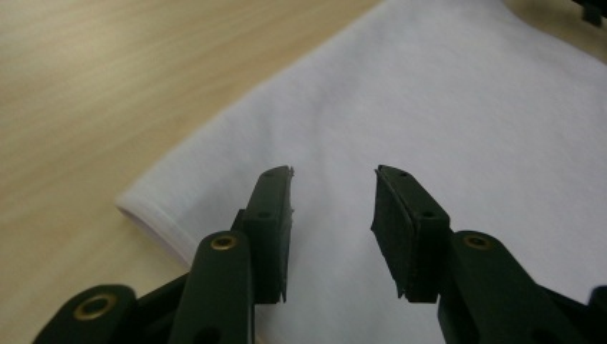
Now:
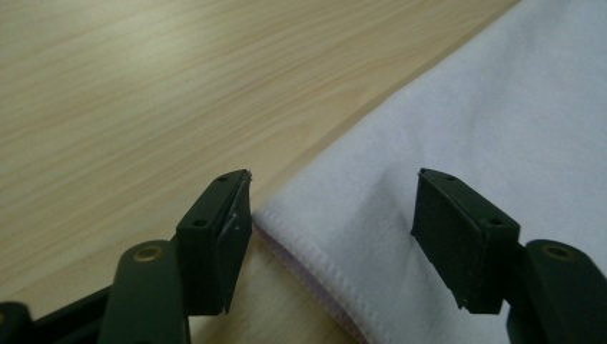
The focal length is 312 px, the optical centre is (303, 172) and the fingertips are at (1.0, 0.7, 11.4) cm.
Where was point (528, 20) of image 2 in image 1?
[379, 21]
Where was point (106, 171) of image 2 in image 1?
out of view
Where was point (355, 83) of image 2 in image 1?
[225, 81]
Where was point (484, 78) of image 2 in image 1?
[332, 71]
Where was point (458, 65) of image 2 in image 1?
[308, 61]
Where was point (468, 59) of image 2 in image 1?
[318, 56]
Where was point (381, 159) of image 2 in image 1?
[230, 142]
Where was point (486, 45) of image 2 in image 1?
[335, 44]
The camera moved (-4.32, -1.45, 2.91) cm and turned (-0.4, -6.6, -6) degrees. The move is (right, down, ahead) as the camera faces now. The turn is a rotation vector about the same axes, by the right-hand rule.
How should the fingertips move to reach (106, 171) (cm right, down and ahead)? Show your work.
In image 1: out of view, so can't triangulate
Depth ≈ 12.2 cm
Right of the camera = (x - centre x) * depth / focal length = (106 - 303) * 12.2 / 312 = -7.7 cm
Down from the camera = (y - centre y) * depth / focal length = (171 - 172) * 12.2 / 312 = 0.0 cm
From the fingertips = (right, down, depth) - fingertips = (-7.7, 0.0, 12.2) - (1.0, 0.7, 11.4) = (-8.7, -0.7, 0.8) cm
If I closed now, would that point be between the fingertips? no
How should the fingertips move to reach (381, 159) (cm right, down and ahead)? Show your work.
In image 1: (230, 142)
Lens distortion: small
Without the rotation = (230, 142) rotated by (0.4, 6.6, 6) degrees = (271, 135)
Shift in x = 271 - 381 = -110 px
Pixels from centre = 271 - 303 = -32 px
Depth = (focal length * move right - pixels from centre * move ahead) / shift = (312 * (-4.32) - (-32) * 2.91) / (-110) = (-1347.84 - (-93.12)) / (-110) = -1254.72 / (-110) = 11.4 cm
Right of the camera = (x - centre x) * depth / focal length = (381 - 303) * 11.4 / 312 = 2.9 cm
Down from the camera = (y - centre y) * depth / focal length = (159 - 172) * 11.4 / 312 = -0.5 cm
From the fingertips = (right, down, depth) - fingertips = (2.9, -0.5, 11.4) - (1.0, 0.7, 11.4) = (1.9, -1.2, 0.0) cm
If I closed now, would that point be between the fingertips? maybe
